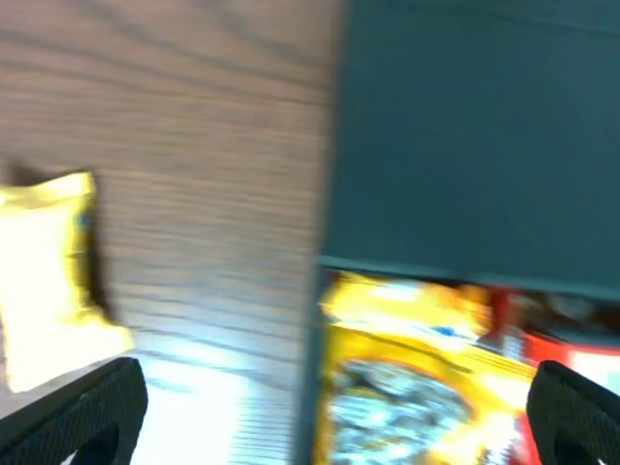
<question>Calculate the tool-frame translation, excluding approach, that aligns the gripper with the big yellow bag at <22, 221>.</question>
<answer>left by 17.3cm, then down by 2.4cm</answer>
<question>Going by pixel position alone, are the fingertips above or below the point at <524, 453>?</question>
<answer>above</answer>
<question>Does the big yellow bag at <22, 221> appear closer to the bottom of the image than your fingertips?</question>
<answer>no</answer>
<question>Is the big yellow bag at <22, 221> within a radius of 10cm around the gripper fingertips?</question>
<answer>no</answer>
